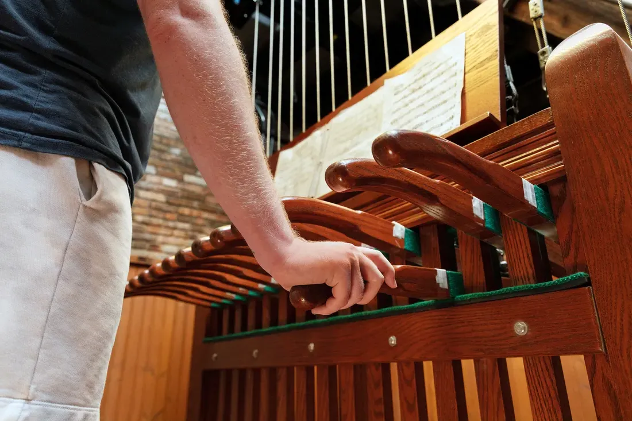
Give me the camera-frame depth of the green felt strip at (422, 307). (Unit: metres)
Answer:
1.286 m.
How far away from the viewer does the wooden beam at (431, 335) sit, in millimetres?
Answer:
1255 mm.
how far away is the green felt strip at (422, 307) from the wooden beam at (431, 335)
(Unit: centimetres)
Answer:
6.1 cm.
